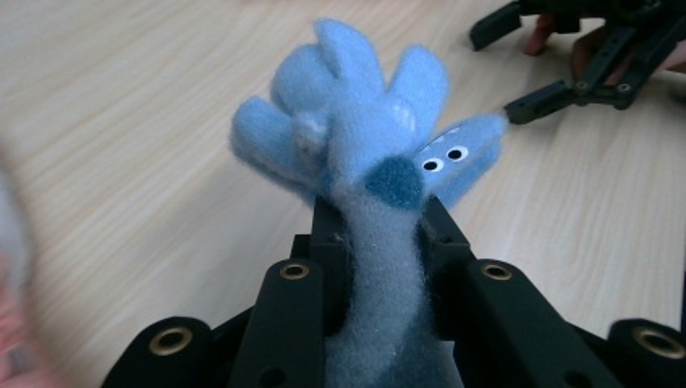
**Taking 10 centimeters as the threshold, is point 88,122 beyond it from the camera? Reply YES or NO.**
YES

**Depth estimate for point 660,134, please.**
Estimated at 28.3 centimeters.

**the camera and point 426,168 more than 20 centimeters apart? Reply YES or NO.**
NO

